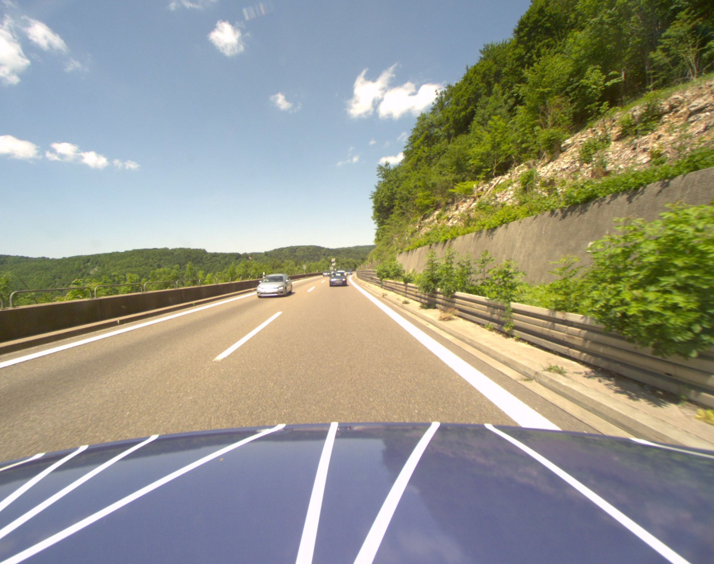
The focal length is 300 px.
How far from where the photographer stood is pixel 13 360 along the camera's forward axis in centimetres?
580

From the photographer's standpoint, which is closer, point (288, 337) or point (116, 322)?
point (288, 337)

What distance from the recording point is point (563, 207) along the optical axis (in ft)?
28.5

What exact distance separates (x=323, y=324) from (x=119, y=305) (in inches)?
287

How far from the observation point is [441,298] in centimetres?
963

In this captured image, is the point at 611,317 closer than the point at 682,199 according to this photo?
Yes

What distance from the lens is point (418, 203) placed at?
134 ft

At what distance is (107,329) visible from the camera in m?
8.54

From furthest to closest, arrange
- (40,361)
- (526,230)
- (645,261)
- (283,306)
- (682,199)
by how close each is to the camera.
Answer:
(283,306), (526,230), (40,361), (682,199), (645,261)

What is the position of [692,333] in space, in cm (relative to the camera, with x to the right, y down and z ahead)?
(292, 45, 288)

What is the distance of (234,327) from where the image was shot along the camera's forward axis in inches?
365

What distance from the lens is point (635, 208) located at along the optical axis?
587cm

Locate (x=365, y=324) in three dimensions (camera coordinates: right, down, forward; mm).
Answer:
(199, 1277, 9251)

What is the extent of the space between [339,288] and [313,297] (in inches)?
294

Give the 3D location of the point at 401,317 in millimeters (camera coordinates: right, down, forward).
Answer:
(1434, 1181, 10206)

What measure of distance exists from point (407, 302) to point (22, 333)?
40.5 feet

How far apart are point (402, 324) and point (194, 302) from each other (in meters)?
11.6

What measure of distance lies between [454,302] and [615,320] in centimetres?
536

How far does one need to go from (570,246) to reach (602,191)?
1883mm

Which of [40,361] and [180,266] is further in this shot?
[180,266]

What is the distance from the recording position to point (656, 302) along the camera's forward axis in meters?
3.20

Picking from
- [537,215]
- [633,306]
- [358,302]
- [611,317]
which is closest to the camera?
[611,317]

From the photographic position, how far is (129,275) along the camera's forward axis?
82.7ft
